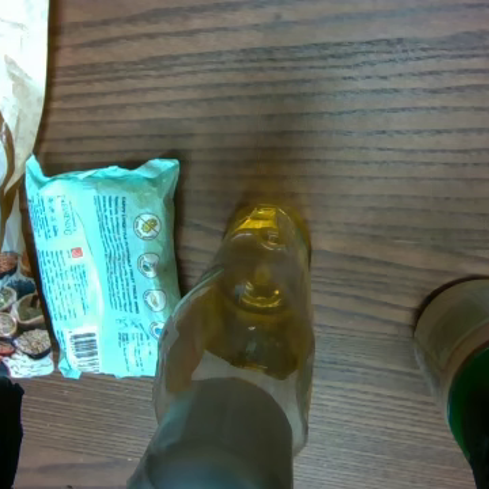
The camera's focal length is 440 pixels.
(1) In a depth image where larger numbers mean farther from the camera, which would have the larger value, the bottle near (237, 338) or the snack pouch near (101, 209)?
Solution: the snack pouch
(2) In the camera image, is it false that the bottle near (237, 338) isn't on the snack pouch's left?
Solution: no
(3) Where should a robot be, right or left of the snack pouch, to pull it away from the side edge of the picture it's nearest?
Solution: right
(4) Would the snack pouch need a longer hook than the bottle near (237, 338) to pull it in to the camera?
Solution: yes
